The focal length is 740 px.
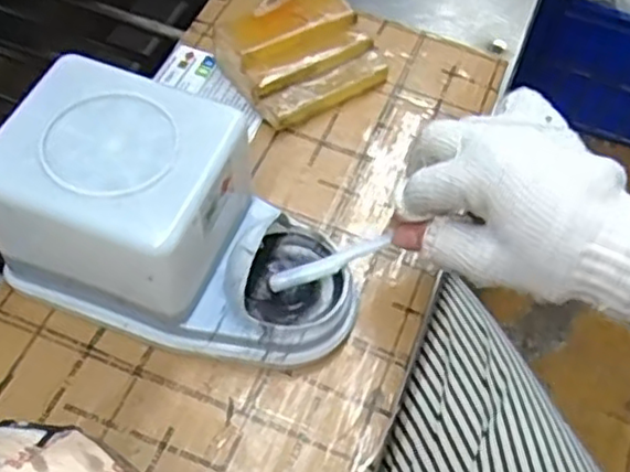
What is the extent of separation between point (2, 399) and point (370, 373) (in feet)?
0.645

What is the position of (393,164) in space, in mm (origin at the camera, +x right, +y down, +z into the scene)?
(53, -48, 504)

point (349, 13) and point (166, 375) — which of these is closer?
point (166, 375)

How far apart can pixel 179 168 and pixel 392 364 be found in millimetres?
166

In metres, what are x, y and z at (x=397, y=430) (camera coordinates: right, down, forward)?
(0.056, 0.131, 0.504)

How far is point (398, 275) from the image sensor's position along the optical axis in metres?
0.461

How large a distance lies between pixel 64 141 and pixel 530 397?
363 mm

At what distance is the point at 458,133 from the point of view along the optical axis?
1.207 ft

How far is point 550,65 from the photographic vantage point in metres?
1.500

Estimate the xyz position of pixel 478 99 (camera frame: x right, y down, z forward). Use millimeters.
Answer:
(121, -101, 546)

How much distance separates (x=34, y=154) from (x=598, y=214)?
10.41 inches

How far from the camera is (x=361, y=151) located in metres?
0.506

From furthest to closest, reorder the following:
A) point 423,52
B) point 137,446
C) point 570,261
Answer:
point 423,52 → point 137,446 → point 570,261

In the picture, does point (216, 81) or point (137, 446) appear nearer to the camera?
point (137, 446)

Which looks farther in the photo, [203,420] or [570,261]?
[203,420]

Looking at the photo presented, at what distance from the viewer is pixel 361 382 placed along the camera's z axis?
0.418 metres

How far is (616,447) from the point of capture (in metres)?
1.255

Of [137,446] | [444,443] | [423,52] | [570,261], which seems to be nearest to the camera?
[570,261]

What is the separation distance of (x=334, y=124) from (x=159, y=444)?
0.245 m

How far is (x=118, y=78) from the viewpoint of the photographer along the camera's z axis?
0.390 meters

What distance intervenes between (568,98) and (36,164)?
1380 mm

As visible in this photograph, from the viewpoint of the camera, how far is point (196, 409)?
0.402 meters

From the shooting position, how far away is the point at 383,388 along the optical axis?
0.417 metres
